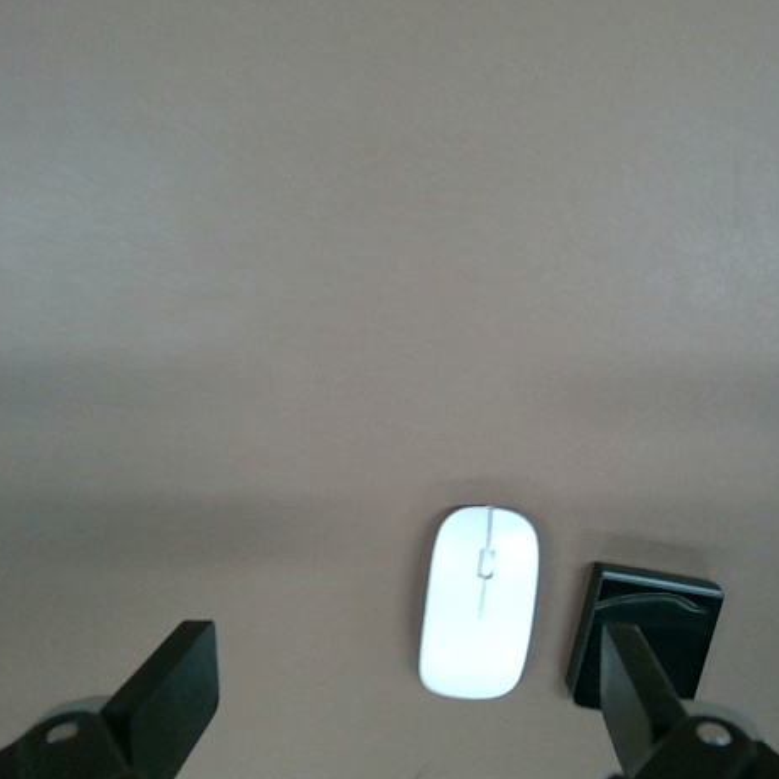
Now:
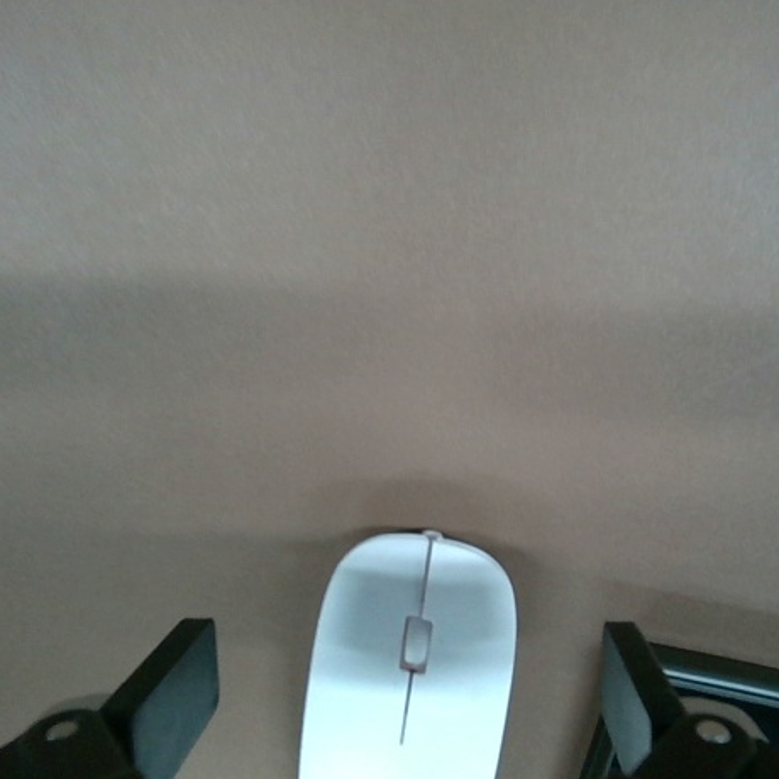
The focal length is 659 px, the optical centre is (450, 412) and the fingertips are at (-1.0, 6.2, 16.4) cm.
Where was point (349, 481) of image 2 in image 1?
[443, 482]
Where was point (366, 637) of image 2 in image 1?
[459, 562]
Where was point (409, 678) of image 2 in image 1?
[483, 581]
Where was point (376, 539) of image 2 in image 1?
[459, 511]
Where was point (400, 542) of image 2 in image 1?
[473, 512]
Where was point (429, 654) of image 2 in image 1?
[494, 568]
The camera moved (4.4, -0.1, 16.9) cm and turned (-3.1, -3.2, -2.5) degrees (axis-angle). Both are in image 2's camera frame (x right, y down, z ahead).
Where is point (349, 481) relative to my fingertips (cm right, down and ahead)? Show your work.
Same point in image 1: (443, 482)
Lens distortion: small
With the camera's turn undone = (443, 482) rotated by (3.1, 3.2, 2.5) degrees = (478, 447)
Disparity in x = 478 - 349 = 129 px
Pixels from centre = 478 - 450 = 28 px
Depth = (focal length · move right - pixels from centre · move ahead) / disparity = (659 · 4.4 - 28 · 16.9) / 129 = (2899.6 - 473.2) / 129 = 2426.4 / 129 = 18.8 cm
Right of the camera = (x - centre x) · depth / focal length = (349 - 450) · 18.8 / 659 = -2.9 cm
Down from the camera = (y - centre y) · depth / focal length = (481 - 412) · 18.8 / 659 = 2.0 cm
From the fingertips = (right, down, depth) - fingertips = (-2.9, 2.0, 18.8) - (-1.0, 6.2, 16.4) = (-1.9, -4.2, 2.4) cm
Is that point where the fingertips would close? no
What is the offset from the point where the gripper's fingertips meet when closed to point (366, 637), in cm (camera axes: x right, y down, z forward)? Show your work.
Same point in image 1: (459, 562)
Lens distortion: small
With the camera's turn undone = (459, 562) rotated by (3.1, 3.2, 2.5) degrees = (490, 526)
Disparity in x = 490 - 366 = 124 px
Pixels from centre = 490 - 450 = 40 px
Depth = (focal length · move right - pixels from centre · move ahead) / disparity = (659 · 4.4 - 40 · 16.9) / 124 = (2899.6 - 676) / 124 = 2223.6 / 124 = 17.9 cm
Right of the camera = (x - centre x) · depth / focal length = (366 - 450) · 17.9 / 659 = -2.3 cm
Down from the camera = (y - centre y) · depth / focal length = (637 - 412) · 17.9 / 659 = 6.1 cm
From the fingertips = (right, down, depth) - fingertips = (-2.3, 6.1, 17.9) - (-1.0, 6.2, 16.4) = (-1.3, -0.1, 1.5) cm
Is that point where the fingertips would close? maybe
